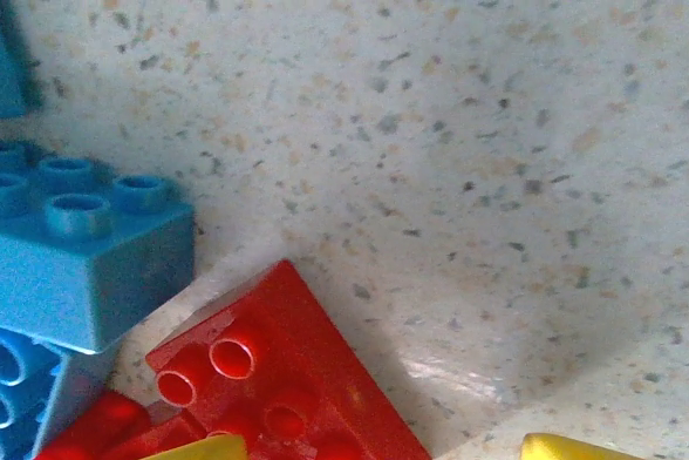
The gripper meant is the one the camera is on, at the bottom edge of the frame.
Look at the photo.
Q1. For pointing straight at the blue brick at (95, 252), is the needed shift up or down in the camera frame?
A1. up

Q2. Looking at the image, how far left or right of the fingertips is the blue brick at (95, 252) in cm?
A2. left 4.7

